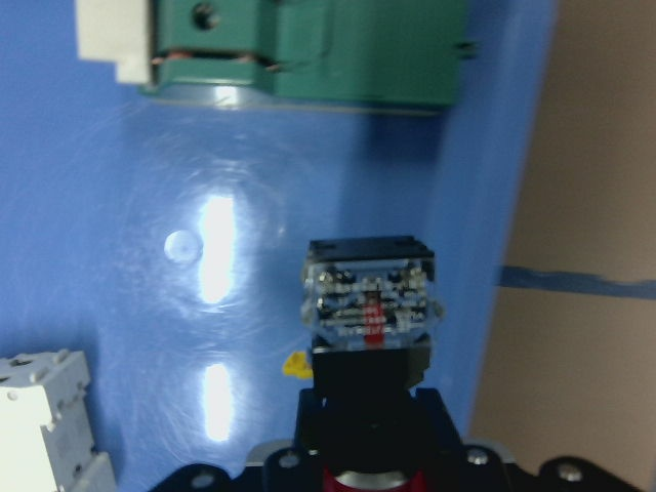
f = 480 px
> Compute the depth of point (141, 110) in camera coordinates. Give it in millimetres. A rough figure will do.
Maybe 198 millimeters.
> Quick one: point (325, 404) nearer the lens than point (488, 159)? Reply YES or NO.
YES
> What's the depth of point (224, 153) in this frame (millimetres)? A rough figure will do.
Roughly 204 millimeters.
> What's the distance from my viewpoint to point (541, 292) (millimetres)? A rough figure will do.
224 millimeters, roughly.
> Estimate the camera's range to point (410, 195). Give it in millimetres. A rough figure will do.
Point (410, 195) sits about 210 millimeters away.
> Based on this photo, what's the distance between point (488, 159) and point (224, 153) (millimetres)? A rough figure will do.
approx 108 millimeters
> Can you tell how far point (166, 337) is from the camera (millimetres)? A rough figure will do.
Point (166, 337) sits about 218 millimeters away.
